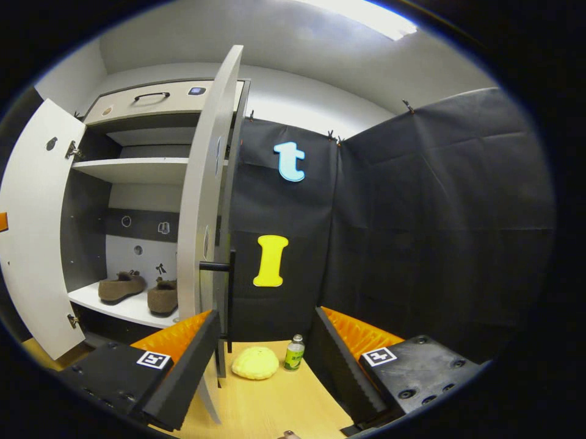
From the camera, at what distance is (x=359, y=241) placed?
105.9 cm

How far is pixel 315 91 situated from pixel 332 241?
5.063 ft

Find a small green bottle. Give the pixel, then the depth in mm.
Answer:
[293,353], 562 mm

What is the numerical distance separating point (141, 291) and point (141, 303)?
11.3cm

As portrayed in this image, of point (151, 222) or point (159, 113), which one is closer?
point (159, 113)

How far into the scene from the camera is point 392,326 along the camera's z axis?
70.9 cm

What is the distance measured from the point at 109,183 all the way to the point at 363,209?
4.115 ft

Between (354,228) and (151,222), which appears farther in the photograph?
(354,228)

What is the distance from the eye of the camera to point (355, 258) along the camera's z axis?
1.057 meters

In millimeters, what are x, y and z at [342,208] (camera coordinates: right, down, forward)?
(320, -77, 1222)

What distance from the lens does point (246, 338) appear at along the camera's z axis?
39.25 inches

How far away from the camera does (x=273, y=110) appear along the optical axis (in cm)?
128.4

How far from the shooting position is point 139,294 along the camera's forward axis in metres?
0.457

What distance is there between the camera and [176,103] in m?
0.373

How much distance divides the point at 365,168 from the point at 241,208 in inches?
30.72

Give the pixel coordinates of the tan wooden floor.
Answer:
(270,402)

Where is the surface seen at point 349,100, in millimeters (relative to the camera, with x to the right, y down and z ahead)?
(626, -1357, 1592)

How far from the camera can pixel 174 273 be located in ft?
1.917

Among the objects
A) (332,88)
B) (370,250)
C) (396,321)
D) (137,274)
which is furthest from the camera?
(332,88)
